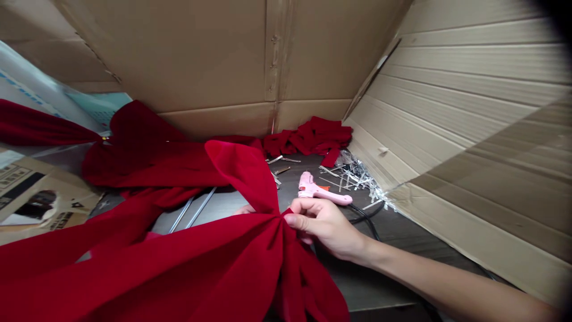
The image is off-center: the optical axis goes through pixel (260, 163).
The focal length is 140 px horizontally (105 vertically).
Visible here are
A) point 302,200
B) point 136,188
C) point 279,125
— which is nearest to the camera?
point 302,200

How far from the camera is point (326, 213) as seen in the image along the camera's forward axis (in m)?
0.18

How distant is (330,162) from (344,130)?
14.0 cm

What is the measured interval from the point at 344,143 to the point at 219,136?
0.40 m

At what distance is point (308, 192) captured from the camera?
30.8 cm

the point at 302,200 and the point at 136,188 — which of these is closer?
the point at 302,200

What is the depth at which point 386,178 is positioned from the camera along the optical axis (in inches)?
12.90

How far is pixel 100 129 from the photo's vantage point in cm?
40.3

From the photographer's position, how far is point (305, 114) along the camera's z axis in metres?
0.48

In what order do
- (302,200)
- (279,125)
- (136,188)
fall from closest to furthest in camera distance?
(302,200), (136,188), (279,125)

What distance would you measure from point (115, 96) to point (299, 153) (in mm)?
503

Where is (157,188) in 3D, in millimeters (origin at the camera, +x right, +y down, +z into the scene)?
(-226, 73, 315)

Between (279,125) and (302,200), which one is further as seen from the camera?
(279,125)

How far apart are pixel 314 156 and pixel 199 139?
36.0cm

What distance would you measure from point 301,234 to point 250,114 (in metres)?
0.41

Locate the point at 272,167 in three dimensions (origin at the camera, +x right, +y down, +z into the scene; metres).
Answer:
(0.032, 0.016, 0.410)

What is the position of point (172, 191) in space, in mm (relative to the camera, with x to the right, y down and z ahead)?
(-191, 82, 313)

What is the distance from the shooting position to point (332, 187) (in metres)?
0.35

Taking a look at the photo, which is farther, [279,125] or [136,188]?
[279,125]

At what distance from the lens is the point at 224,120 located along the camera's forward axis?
423mm

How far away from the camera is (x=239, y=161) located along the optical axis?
20.7cm

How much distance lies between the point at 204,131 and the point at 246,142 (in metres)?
0.14

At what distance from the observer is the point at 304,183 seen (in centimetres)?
33.0
